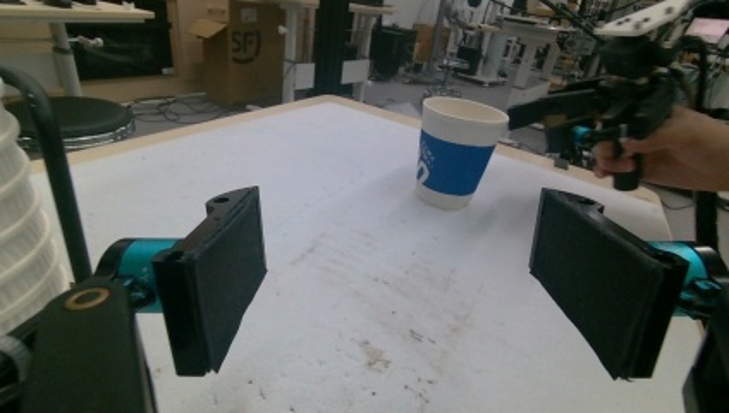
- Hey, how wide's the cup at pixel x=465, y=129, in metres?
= 0.062
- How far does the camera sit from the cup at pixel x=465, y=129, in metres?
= 0.316
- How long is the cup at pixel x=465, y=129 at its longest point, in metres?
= 0.108
